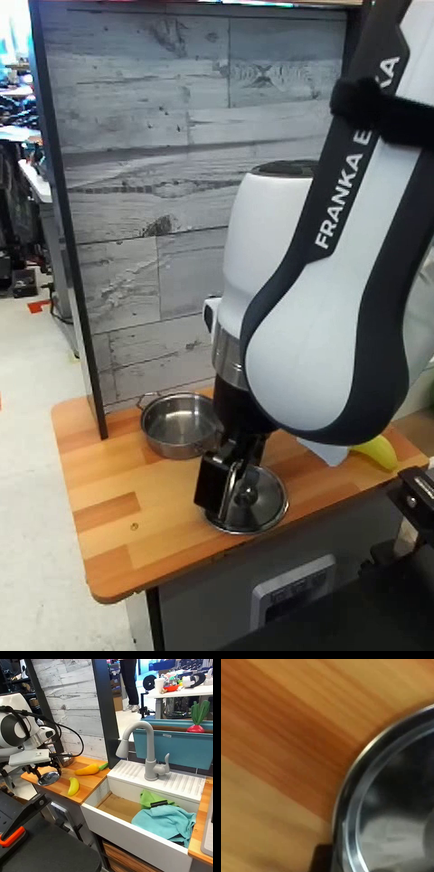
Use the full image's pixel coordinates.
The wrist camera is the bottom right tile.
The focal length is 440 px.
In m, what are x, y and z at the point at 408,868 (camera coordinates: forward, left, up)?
(0.160, -0.030, -0.038)

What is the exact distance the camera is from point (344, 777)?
151 mm

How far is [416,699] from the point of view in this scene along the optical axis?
0.142 meters

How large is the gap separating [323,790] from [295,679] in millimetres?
39

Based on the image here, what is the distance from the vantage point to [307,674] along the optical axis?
0.143m

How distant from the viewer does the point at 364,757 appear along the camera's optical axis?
0.147 meters

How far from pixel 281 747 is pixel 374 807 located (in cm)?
3.7

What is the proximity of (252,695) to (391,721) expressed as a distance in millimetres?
45

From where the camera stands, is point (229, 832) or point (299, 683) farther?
point (229, 832)

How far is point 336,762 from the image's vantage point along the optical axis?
0.499 feet

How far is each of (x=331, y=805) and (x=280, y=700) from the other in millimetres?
40

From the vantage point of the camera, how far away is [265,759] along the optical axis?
15.4 cm

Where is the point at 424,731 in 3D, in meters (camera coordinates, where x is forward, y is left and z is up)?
(0.142, -0.032, 0.011)

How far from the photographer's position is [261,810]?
0.161 m

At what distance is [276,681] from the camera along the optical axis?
0.474ft
